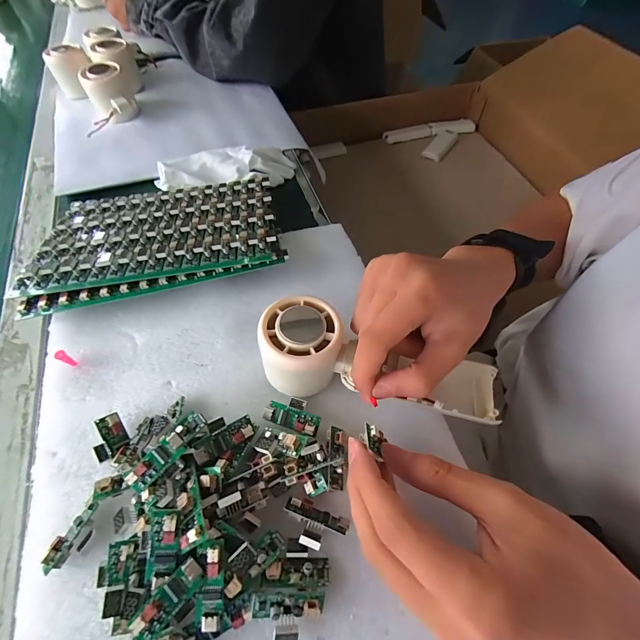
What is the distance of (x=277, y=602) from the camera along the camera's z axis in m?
0.176

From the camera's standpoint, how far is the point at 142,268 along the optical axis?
28.9 centimetres

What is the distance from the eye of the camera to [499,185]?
2.205ft

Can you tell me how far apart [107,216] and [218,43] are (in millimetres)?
343

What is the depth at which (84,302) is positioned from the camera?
0.276 meters

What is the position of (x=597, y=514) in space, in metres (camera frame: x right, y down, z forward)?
(0.184, 0.129, 0.222)

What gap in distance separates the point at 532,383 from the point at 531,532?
7.48 inches

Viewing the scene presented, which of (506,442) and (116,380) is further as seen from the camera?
(506,442)

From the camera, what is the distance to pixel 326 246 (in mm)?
336

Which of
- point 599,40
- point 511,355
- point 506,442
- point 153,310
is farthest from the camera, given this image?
point 599,40

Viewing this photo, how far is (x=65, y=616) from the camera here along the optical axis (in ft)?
0.591

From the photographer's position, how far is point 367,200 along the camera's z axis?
72.3cm

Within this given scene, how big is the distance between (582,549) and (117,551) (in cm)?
23.2

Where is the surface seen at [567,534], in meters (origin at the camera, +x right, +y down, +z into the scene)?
(0.113, 0.098, 0.153)

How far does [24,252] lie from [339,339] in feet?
1.212

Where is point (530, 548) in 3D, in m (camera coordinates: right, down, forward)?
(0.093, 0.101, 0.148)

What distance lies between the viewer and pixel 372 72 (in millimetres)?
844

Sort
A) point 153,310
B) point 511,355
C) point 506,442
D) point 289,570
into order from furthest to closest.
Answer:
point 511,355, point 506,442, point 153,310, point 289,570

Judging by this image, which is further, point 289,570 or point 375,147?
point 375,147

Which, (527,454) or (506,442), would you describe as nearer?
(527,454)

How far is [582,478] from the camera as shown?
0.769 feet

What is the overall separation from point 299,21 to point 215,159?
493mm

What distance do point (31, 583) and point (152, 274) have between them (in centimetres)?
21.0
